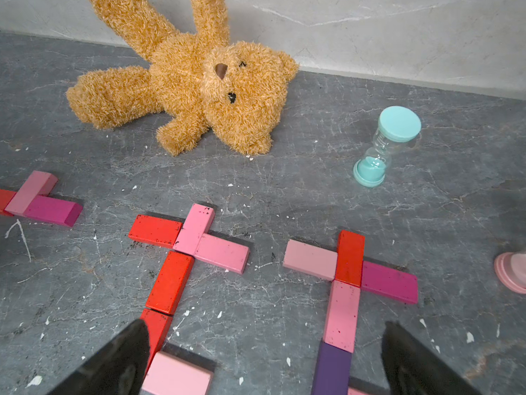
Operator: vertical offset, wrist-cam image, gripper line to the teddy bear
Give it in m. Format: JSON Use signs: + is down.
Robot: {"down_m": -0.073}
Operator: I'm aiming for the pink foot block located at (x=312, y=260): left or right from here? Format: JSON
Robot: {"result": "right"}
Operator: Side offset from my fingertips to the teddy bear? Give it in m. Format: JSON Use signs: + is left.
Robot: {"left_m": 0.064}
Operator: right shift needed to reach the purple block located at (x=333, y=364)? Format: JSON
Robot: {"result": true}
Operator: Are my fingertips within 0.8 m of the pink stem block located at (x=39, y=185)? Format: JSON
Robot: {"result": true}
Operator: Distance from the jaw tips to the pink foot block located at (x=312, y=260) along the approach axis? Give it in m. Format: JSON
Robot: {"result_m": 0.153}
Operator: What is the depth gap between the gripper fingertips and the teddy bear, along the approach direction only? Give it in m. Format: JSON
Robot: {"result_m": 0.258}
